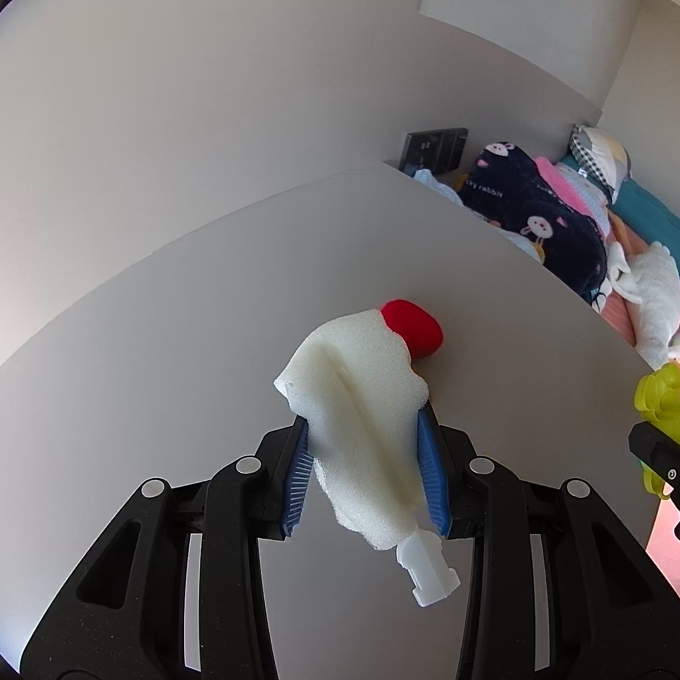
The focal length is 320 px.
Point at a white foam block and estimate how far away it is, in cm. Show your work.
Pixel: (350, 378)
Edge pixels: (314, 455), (421, 406)
Size in pixels = sqrt((421 - 314)^2 + (455 - 406)^2) = 118 px
True size ≈ 4.1 cm
Depth = focal length * true size / size in pixels = 320 * 4.1 / 118 = 11.1 cm
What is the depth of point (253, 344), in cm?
20.6
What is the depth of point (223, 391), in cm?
18.4
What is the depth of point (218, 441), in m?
0.166
